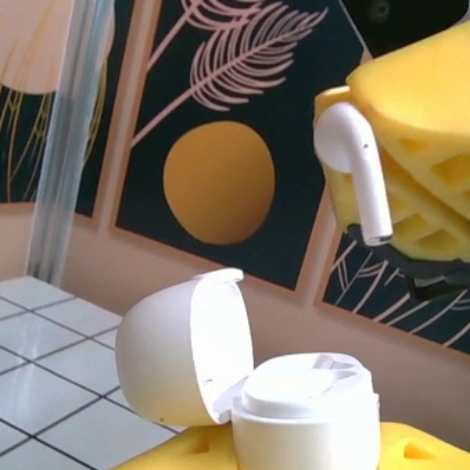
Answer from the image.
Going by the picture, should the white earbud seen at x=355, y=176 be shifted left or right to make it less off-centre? Left.
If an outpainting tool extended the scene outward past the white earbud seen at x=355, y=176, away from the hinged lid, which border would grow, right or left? Right.
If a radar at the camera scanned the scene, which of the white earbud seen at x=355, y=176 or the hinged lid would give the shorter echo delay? The hinged lid.
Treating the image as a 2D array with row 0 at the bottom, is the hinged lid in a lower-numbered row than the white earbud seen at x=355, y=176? Yes.
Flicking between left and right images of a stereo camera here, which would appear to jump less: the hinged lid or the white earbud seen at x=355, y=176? The white earbud.
